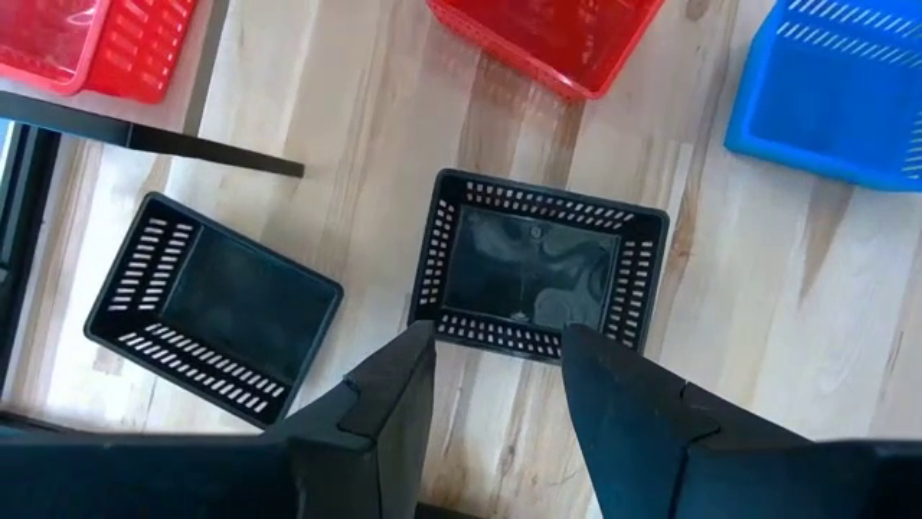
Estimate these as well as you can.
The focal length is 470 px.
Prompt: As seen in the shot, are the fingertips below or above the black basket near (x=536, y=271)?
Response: below

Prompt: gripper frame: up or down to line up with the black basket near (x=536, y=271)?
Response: down

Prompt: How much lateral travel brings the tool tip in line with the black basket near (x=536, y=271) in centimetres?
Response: 4.5 cm right

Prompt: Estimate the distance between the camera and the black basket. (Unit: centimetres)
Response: about 36.4 cm

